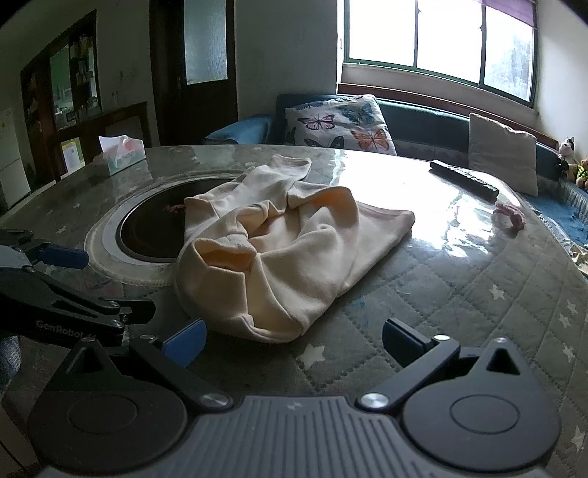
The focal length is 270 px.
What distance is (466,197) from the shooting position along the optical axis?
0.421m

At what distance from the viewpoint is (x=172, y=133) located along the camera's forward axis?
7.703 ft

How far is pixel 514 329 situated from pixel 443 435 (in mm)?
236

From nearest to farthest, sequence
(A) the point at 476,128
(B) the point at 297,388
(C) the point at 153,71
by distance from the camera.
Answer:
(B) the point at 297,388 → (A) the point at 476,128 → (C) the point at 153,71

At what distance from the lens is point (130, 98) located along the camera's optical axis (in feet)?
6.654

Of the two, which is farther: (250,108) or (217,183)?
(250,108)

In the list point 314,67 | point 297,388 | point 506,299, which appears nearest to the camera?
point 297,388

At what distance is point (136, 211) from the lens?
15.27 inches

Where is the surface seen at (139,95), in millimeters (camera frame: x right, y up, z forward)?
(-1491, 1547, 2006)

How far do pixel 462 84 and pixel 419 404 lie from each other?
287.7 cm

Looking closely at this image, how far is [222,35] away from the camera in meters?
1.883

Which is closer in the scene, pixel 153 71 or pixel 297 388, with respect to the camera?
pixel 297 388

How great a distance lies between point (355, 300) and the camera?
9.14 inches

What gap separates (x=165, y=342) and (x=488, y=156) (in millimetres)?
2058

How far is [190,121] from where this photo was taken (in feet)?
7.403

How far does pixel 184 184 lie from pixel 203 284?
34.4 cm

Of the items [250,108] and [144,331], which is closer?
[144,331]

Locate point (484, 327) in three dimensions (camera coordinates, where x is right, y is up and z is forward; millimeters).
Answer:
(173, -65, 198)

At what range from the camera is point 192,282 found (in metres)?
0.185

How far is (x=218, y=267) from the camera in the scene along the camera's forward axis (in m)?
0.181

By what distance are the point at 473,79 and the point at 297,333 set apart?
3.031 metres

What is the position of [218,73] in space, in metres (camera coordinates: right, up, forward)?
(-0.715, 1.726, 2.124)

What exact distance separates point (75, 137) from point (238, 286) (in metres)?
2.945
